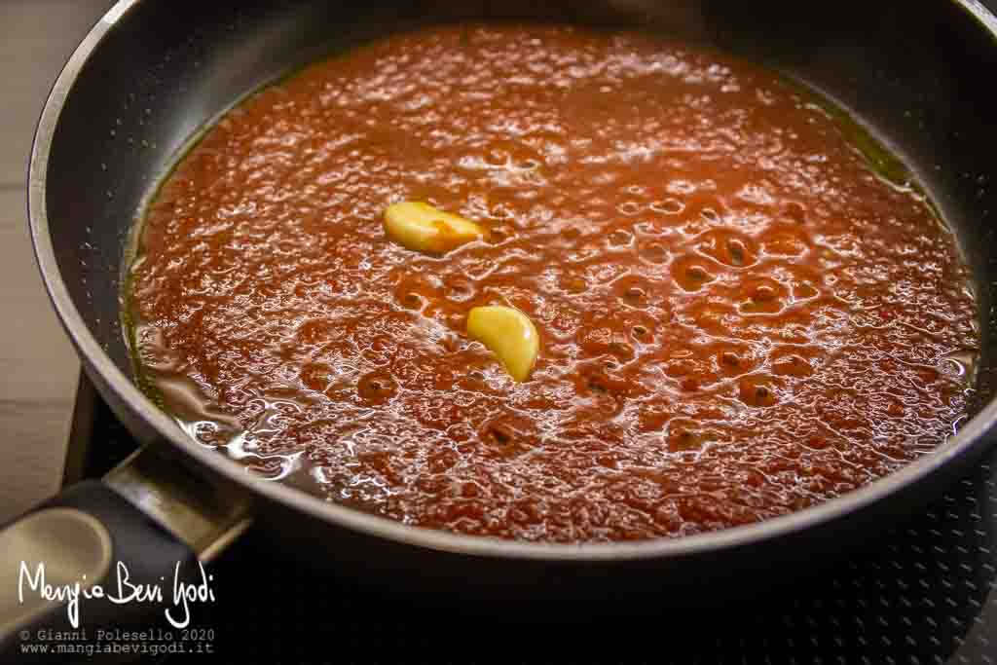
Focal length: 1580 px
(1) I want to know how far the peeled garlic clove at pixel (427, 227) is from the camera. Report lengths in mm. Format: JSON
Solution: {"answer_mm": 435}
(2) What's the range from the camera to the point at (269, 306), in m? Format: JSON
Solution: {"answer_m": 0.423}
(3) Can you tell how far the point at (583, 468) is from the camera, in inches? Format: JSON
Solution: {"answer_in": 15.1}
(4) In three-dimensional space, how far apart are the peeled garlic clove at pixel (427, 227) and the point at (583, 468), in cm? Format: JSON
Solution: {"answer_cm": 9.0}
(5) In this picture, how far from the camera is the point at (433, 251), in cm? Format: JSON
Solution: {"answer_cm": 43.5}
